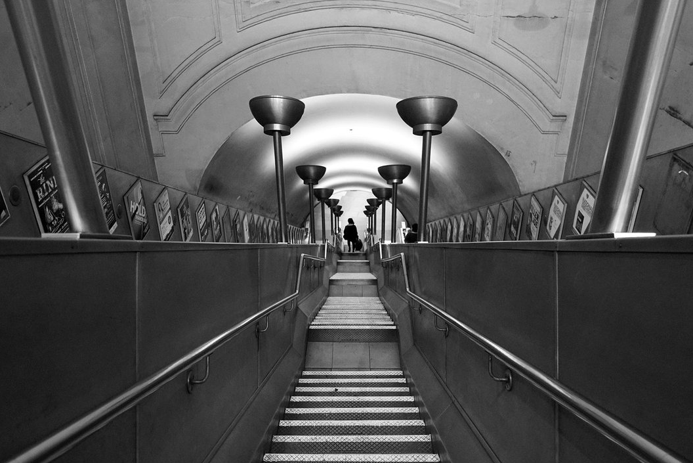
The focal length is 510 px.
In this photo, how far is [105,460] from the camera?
140cm

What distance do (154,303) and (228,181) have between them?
414 inches

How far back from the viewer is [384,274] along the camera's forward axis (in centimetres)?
982

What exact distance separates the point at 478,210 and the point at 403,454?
7.76 metres

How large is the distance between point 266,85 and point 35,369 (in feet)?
31.6

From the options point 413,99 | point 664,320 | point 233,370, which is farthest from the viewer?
point 413,99

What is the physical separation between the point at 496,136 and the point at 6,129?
7938 millimetres

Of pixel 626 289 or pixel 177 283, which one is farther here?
pixel 177 283

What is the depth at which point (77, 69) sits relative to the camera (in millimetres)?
8449

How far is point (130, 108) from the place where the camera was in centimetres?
967

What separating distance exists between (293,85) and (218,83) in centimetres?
146

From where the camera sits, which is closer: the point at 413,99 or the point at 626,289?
the point at 626,289

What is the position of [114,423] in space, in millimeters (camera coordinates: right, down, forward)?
(-660, 545, 1460)

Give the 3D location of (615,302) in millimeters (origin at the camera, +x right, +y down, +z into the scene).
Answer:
(693, 183, 1313)

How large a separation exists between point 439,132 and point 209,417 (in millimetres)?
4635

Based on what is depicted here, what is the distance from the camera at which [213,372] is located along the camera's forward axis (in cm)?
241

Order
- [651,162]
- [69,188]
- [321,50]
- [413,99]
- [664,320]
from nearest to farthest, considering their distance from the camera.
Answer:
[664,320] < [69,188] < [651,162] < [413,99] < [321,50]

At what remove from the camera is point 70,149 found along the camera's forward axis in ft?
5.44

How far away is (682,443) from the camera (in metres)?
1.05

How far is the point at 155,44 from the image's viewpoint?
9.85 m

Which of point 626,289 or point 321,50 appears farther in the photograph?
point 321,50

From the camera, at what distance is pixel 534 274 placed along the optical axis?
1.86 meters

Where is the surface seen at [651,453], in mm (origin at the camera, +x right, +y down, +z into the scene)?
(596, 433, 990)
